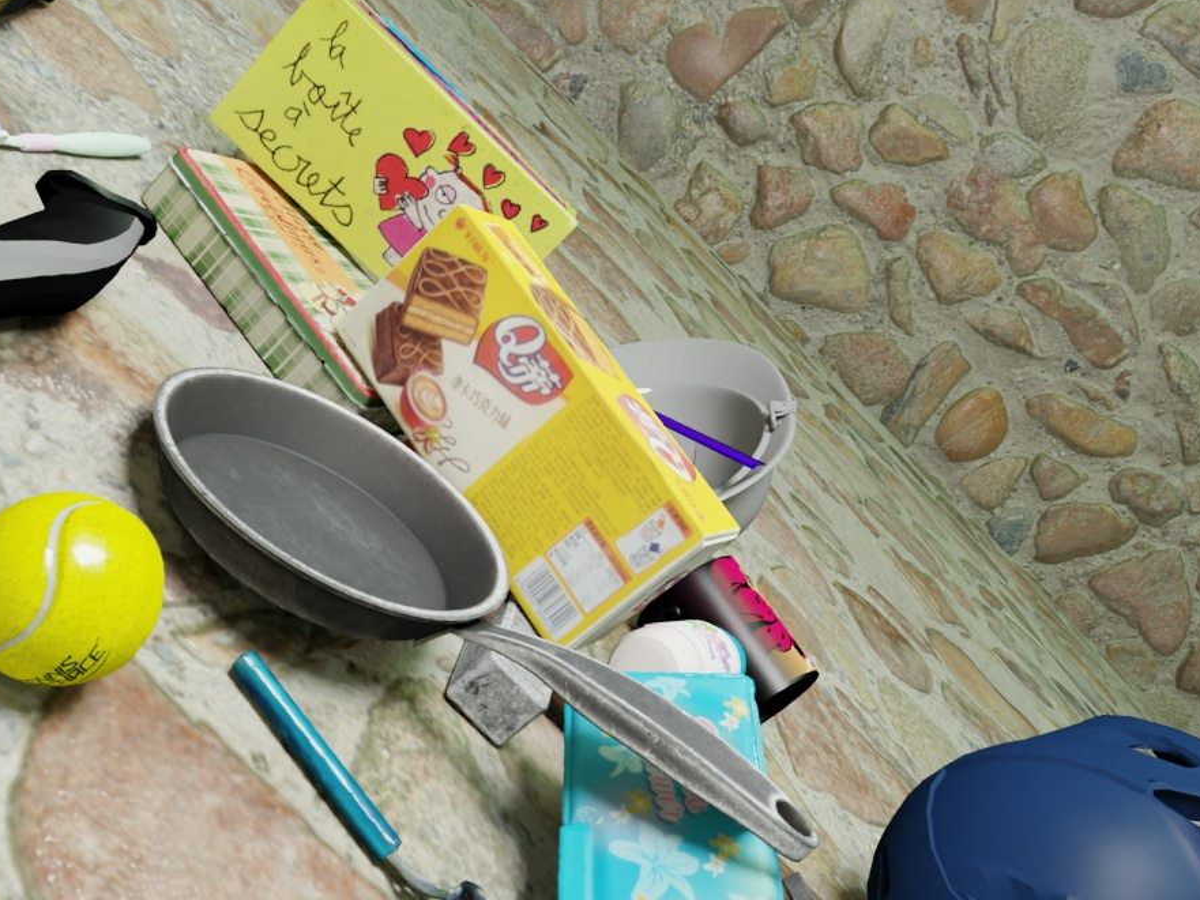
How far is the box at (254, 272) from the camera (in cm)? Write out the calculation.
Endpoints: (152, 182), (398, 430)
Physical size ≈ 21.8 cm
Size in pixels = √((398 − 152)² + (430 − 182)²) = 349 px
Focal length ≈ 1250 px
Depth = focal length × physical size / size in pixels = 1250 × 21.8 / 349 = 78.1 cm
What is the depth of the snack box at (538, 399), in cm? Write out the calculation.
Endpoints: (403, 258), (653, 598)
Physical size ≈ 23.2 cm
Size in pixels = √((653 − 403)² + (598 − 258)²) = 422 px
Depth = focal length × physical size / size in pixels = 1250 × 23.2 / 422 = 68.7 cm
